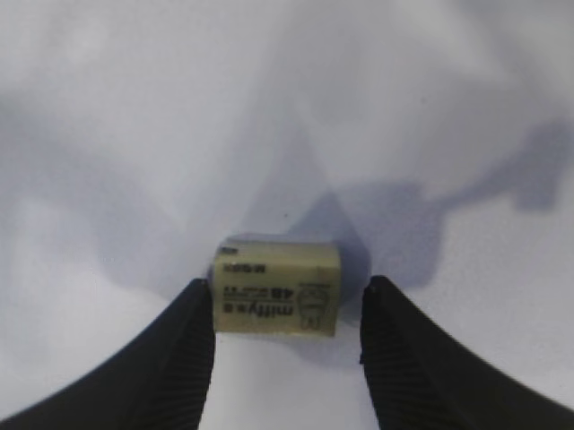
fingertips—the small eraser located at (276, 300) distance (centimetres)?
1.0
